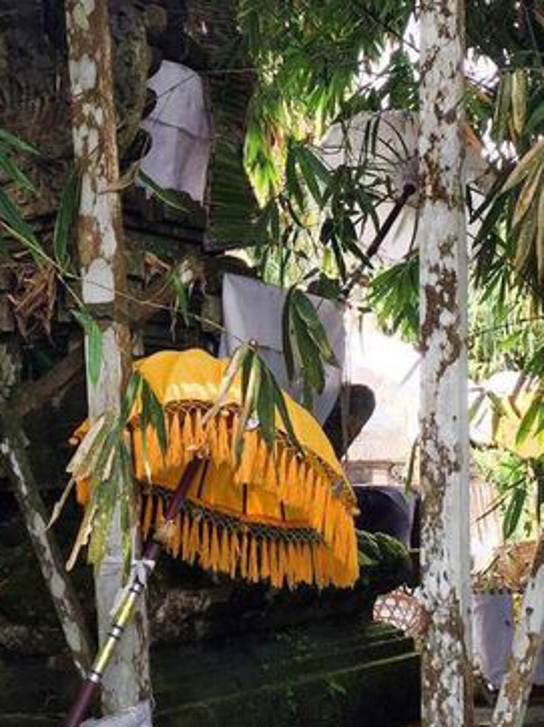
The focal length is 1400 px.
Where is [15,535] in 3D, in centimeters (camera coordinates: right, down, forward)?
(-75, 49, 411)

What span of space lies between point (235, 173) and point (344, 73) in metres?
0.65

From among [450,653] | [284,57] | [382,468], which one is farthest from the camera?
[382,468]

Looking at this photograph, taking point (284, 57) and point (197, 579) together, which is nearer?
point (197, 579)

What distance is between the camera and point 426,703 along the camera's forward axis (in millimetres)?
3147

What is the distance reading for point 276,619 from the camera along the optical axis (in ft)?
14.5

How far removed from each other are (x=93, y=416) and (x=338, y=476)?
801 mm

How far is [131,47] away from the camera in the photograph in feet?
13.4

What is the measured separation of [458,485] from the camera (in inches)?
123

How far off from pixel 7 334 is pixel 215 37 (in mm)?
1242

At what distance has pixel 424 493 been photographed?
10.3ft

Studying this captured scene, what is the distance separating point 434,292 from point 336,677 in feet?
5.80

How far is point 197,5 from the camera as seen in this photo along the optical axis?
4508mm

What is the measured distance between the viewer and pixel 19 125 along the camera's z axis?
420 centimetres

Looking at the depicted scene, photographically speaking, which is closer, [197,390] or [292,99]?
[197,390]

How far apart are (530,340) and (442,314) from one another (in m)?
2.30

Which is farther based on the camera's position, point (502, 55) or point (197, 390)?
point (502, 55)

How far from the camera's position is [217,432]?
3359 millimetres

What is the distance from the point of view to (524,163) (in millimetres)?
2913

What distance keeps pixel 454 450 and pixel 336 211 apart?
1593 mm

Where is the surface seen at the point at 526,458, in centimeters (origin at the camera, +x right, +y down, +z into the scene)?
(82, 30, 458)

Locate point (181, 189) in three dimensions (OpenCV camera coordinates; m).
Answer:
(-0.28, -0.54, 4.36)

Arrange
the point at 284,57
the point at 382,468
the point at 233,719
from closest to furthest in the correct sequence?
the point at 233,719 → the point at 284,57 → the point at 382,468
